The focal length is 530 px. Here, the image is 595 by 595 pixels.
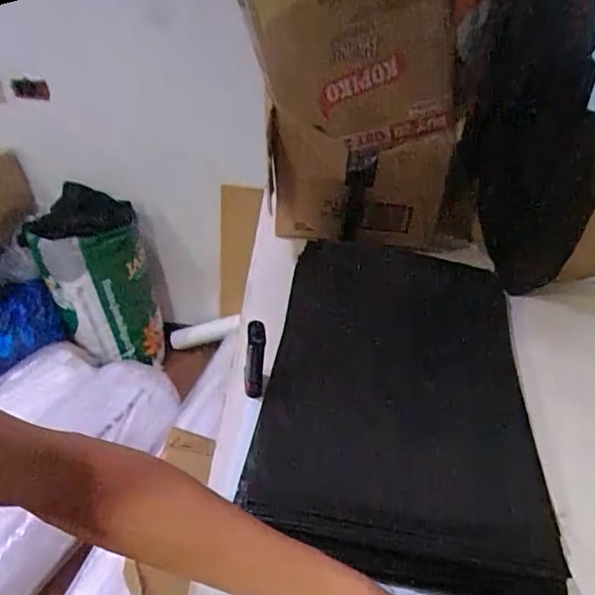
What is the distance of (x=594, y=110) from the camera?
1.965 feet

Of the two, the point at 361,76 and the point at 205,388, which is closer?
the point at 361,76

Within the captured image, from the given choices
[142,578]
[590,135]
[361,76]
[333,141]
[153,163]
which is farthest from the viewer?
[153,163]

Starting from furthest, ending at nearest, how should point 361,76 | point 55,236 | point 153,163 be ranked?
point 153,163
point 55,236
point 361,76

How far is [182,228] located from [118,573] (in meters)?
0.990

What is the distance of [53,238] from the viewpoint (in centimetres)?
142.7

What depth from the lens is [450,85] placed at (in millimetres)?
654

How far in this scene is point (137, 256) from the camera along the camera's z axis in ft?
4.959

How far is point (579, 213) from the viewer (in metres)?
0.761

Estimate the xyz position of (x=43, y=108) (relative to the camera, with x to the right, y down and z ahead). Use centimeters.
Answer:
(-71.2, -52.9, 149.4)

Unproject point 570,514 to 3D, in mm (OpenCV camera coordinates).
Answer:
(273, 218, 535)

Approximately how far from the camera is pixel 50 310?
152.9 cm

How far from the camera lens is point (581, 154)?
66.8cm

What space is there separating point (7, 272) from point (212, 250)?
60.9cm

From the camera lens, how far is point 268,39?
0.770m

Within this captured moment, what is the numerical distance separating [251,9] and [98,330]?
109.4cm

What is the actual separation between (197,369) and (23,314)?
576mm

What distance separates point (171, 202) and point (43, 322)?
0.525 meters

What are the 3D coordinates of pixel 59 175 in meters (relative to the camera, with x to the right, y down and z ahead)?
(-0.688, -0.353, 1.544)

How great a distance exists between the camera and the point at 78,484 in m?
0.378

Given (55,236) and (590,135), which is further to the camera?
(55,236)

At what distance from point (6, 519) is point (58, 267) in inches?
24.97
